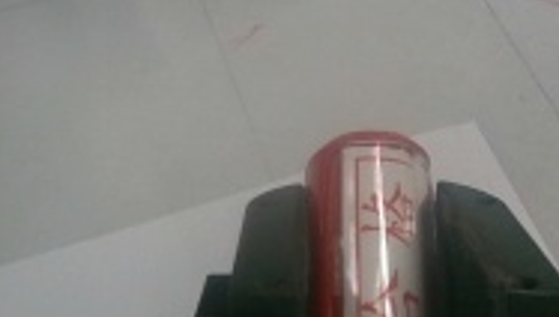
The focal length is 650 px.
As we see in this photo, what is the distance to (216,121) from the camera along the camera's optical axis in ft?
0.665

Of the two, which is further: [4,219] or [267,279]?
[4,219]

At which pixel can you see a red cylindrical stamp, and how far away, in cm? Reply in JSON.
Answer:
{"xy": [372, 270], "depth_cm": 9.2}

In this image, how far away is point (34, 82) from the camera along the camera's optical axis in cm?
21.4

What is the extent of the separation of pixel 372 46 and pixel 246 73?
4.2 centimetres

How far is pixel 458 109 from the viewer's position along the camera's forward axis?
0.202 meters

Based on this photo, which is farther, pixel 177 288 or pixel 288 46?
pixel 288 46

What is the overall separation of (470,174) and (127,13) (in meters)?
0.127

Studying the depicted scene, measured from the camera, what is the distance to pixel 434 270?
9.4cm

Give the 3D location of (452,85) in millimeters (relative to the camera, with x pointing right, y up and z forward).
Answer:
(55, 23, 207)

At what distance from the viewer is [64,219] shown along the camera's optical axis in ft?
0.615

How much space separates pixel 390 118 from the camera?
201mm

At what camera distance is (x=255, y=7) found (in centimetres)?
22.7

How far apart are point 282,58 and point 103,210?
75 mm

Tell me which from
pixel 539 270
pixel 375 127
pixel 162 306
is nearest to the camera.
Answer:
pixel 539 270

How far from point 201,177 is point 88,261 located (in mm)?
40

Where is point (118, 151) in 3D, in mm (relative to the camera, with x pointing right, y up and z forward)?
(-48, 2, 199)

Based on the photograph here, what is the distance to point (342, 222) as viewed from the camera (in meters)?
0.097
